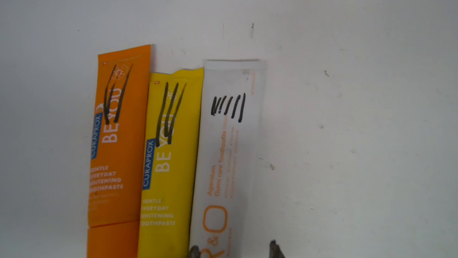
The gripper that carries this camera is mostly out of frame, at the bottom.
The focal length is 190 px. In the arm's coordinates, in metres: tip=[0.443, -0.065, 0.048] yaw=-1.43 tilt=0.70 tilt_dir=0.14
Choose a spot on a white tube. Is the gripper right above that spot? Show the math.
White tube: pixel (226, 163)
Going straight down, the gripper lands at: (232, 248)
Error right in the picture ≈ -0.004 m
Error up in the picture ≈ 0.047 m
Picture right, in the arm's axes = (cos(yaw), sin(yaw)) = (cos(-1.43), sin(-1.43)) = (0.140, -0.990)
Picture up, in the arm's axes = (-sin(yaw), cos(yaw)) = (0.990, 0.140)
Move = error right * picture right + error up * picture up = -0.004 * (0.140, -0.990) + 0.047 * (0.990, 0.140) = (0.046, 0.011) m
New position = tip + move = (0.443, -0.065) + (0.046, 0.011) = (0.489, -0.054) m
Distance to move = sqrt(0.046^2 + 0.011^2) = 0.047 m
Lined up (within 0.02 m)? 0.047 >= 0.02, so no
